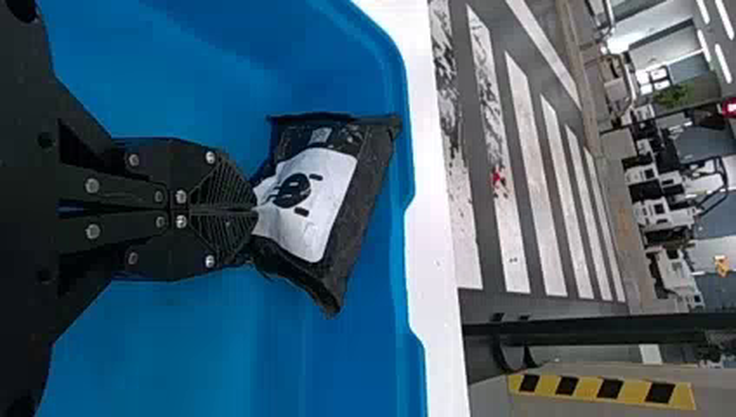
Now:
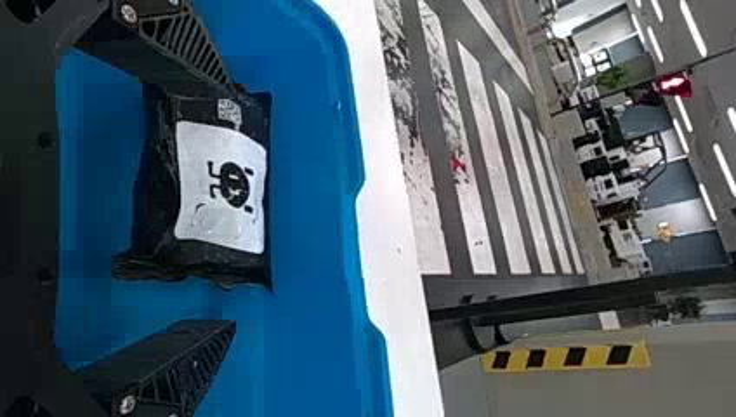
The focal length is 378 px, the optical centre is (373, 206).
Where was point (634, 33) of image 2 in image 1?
[699, 51]
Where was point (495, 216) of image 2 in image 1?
[533, 234]
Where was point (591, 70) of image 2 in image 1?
[647, 88]
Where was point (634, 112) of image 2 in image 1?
[693, 134]
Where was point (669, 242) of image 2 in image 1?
[725, 277]
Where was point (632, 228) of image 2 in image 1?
[683, 258]
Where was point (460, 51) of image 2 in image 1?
[508, 64]
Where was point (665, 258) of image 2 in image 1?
[720, 293]
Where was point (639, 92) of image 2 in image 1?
[701, 114]
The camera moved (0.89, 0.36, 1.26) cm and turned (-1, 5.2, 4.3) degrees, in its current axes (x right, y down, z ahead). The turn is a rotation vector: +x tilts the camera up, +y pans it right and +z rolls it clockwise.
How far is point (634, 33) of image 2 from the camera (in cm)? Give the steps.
In image 1: (699, 51)
Lens distortion: small
Corrected for the turn = (699, 51) rotated by (1, -5.2, -4.3) degrees = (634, 33)
Shift in x = 634 - 634 = 0 px, too small to triangulate
Estimated depth ≈ 630.2 cm
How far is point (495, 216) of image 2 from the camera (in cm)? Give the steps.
In image 1: (533, 234)
Lens distortion: small
Corrected for the turn = (533, 234) rotated by (1, -5.2, -4.3) degrees = (495, 216)
Shift in x = 495 - 495 = 0 px, too small to triangulate
Estimated depth ≈ 305.5 cm
